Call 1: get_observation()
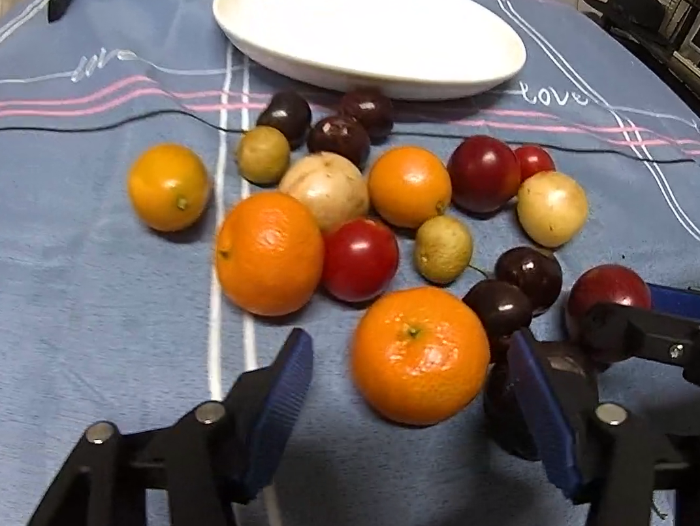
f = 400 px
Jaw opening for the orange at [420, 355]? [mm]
I'd put it at 44 millimetres.
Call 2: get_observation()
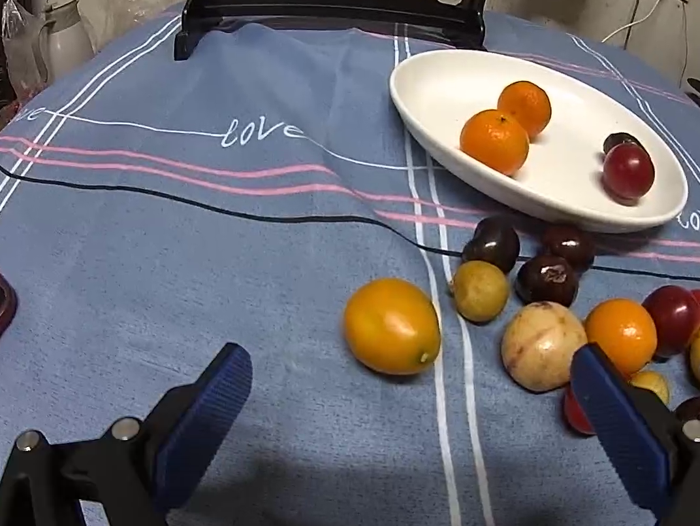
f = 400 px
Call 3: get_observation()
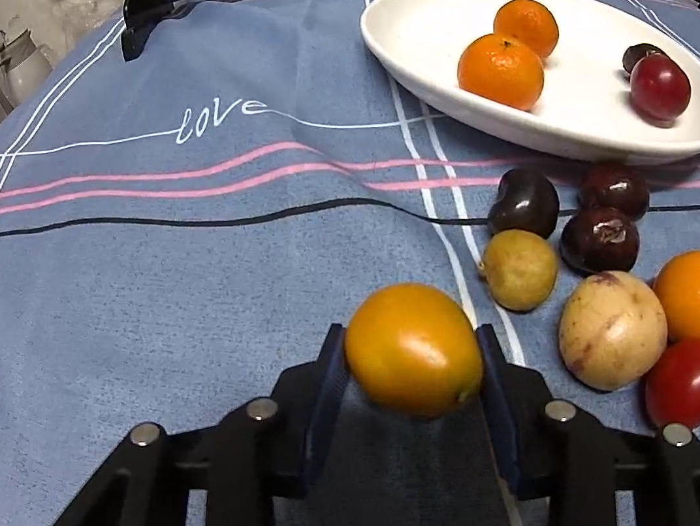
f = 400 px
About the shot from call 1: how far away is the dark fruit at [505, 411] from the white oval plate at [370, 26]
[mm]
About 319 millimetres apart.
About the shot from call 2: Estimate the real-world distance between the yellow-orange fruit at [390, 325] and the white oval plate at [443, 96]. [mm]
Straight line: 243 millimetres.
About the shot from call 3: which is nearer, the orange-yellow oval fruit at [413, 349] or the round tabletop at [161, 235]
The orange-yellow oval fruit, I think.
